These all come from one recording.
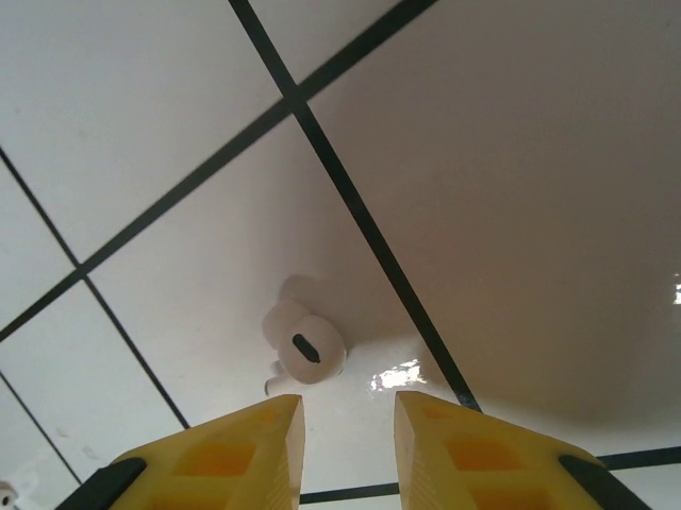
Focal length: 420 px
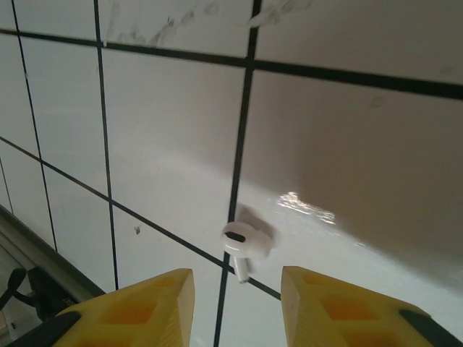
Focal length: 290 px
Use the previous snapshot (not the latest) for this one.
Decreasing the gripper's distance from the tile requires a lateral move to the right.
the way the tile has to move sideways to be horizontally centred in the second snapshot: right.
